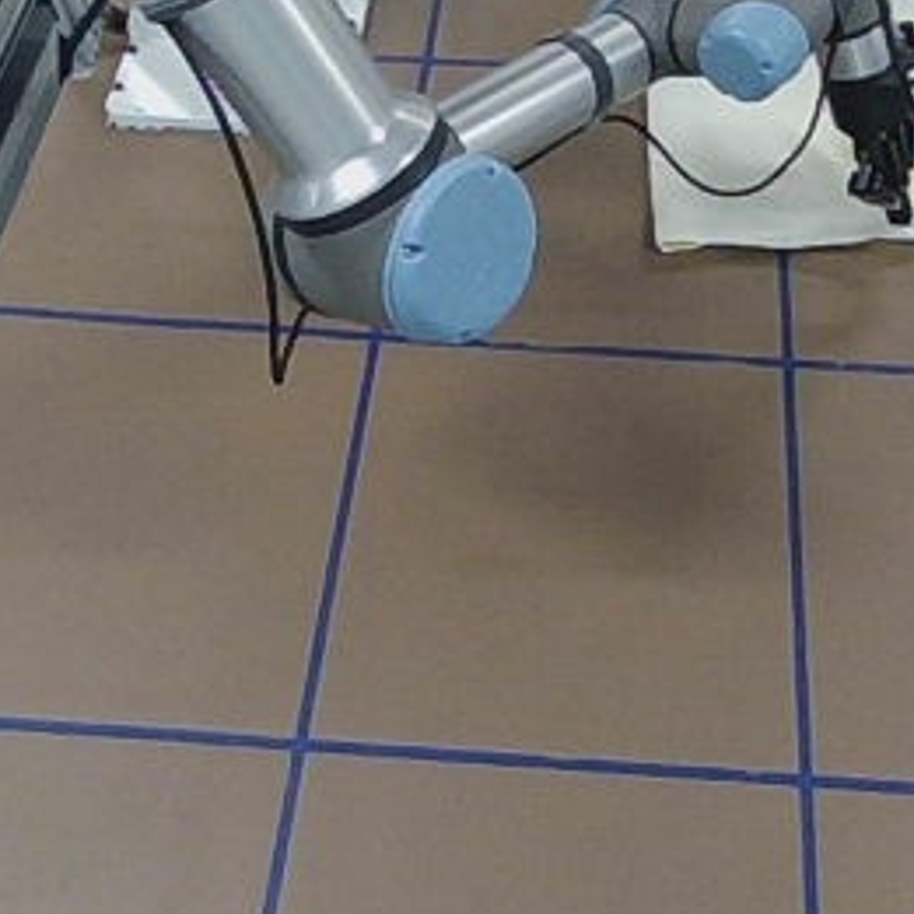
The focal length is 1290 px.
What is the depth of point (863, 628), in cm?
108.5
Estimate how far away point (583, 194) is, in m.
1.366
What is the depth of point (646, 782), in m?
1.007
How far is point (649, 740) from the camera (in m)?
1.029
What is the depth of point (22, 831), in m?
0.987
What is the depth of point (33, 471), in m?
1.171
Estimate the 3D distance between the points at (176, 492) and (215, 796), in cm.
28.0
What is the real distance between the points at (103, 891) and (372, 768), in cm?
21.4
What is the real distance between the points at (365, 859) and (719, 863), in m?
0.267
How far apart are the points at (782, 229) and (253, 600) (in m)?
0.632
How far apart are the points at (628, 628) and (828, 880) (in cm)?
24.8
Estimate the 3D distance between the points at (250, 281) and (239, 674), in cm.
41.7
